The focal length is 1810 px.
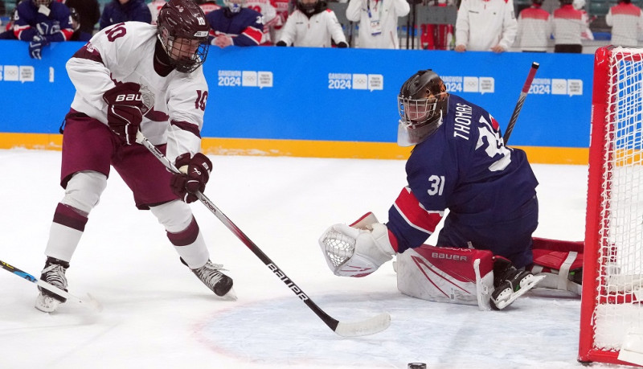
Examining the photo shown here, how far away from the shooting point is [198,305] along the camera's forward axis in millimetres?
6883

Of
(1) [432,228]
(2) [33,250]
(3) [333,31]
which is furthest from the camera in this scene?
(3) [333,31]

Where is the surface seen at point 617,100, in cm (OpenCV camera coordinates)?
(87, -25, 532)

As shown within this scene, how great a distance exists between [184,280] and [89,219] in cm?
255

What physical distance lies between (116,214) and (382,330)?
467 centimetres

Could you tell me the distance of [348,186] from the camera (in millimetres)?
12641

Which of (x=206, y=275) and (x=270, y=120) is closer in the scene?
(x=206, y=275)

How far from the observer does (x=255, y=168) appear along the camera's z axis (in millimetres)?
14039

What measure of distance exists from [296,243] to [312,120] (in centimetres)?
619

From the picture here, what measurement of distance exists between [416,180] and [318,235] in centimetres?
301

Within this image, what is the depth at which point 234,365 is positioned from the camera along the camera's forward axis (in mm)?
5469

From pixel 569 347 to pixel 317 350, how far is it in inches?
32.3

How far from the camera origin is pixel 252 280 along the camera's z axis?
25.3 feet

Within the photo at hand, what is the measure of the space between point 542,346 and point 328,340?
0.71 m

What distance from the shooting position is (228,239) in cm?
930

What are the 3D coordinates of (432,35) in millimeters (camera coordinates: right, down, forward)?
(967, -1301, 15828)

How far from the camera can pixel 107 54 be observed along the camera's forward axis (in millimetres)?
6758

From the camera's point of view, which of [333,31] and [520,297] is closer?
[520,297]

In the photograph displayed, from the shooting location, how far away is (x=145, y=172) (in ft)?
22.7

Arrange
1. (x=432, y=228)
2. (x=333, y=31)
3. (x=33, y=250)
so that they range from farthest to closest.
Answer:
1. (x=333, y=31)
2. (x=33, y=250)
3. (x=432, y=228)

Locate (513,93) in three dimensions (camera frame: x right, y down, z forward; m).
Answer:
(1.56, -0.74, 14.73)

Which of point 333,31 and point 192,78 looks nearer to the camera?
point 192,78

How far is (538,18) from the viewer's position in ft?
50.1
